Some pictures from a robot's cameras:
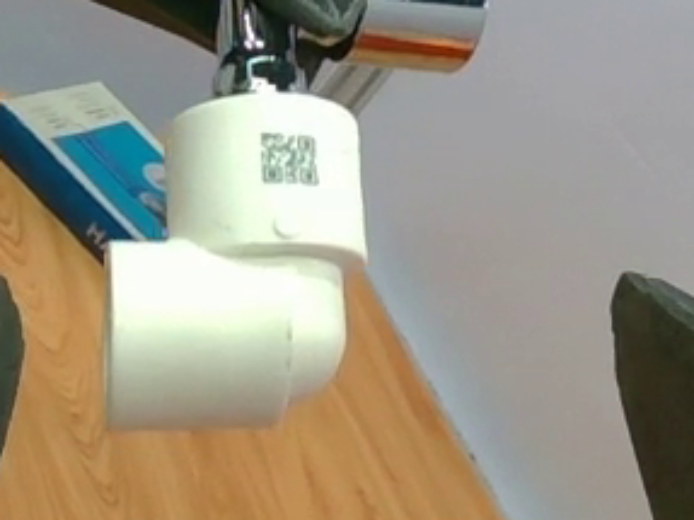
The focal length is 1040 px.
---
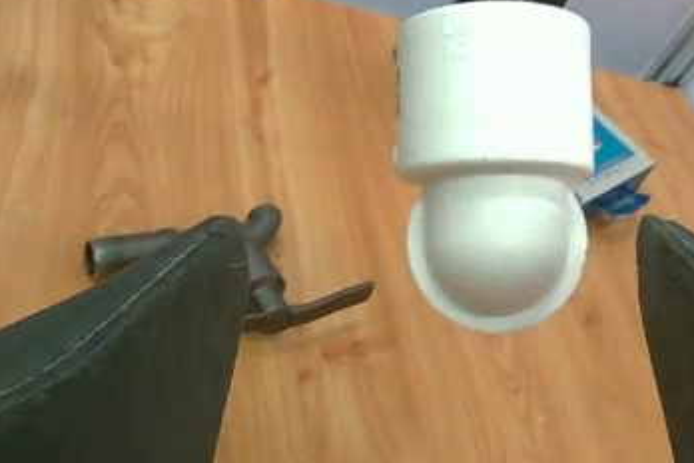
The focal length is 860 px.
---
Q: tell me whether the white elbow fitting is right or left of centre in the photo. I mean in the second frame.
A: Right
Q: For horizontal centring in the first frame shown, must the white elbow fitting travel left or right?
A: Right
